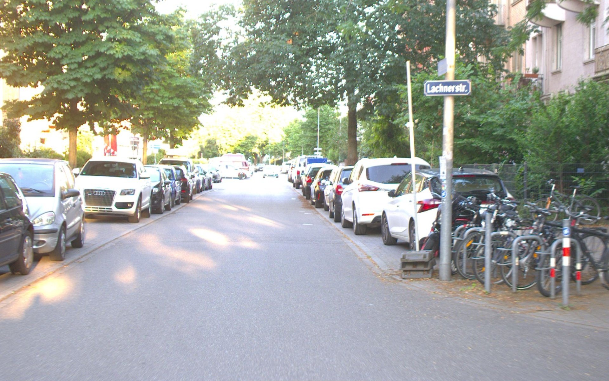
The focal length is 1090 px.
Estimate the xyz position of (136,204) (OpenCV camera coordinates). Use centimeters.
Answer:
(-423, 45, 2769)

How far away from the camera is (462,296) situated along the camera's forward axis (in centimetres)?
1333

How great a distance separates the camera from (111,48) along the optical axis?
97.1 ft

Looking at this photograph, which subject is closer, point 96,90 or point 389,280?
point 389,280

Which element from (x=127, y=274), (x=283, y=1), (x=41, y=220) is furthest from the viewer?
(x=283, y=1)

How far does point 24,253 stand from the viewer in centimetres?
1424

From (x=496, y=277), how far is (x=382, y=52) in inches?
1008

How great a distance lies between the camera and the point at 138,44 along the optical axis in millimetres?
30141

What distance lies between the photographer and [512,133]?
31.1 metres

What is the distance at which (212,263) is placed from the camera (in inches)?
652

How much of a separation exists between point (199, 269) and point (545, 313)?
5.60 metres

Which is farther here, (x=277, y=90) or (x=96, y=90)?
(x=277, y=90)

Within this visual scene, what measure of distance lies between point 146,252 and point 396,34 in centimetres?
2109

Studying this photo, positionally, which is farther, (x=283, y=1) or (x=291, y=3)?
(x=283, y=1)

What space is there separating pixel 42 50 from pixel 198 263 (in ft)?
51.8

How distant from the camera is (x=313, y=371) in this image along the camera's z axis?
8.37 meters

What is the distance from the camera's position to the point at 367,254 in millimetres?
18907

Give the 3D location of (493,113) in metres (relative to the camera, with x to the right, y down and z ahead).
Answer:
(5.90, -2.24, 33.57)

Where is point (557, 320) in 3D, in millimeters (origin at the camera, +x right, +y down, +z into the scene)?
(2675, 1388, 11398)

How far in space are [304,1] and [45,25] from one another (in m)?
14.4

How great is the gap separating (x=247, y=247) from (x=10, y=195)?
19.2 ft

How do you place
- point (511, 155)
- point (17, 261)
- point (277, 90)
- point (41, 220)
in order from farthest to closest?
1. point (277, 90)
2. point (511, 155)
3. point (41, 220)
4. point (17, 261)

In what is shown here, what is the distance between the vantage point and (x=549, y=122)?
2874 cm
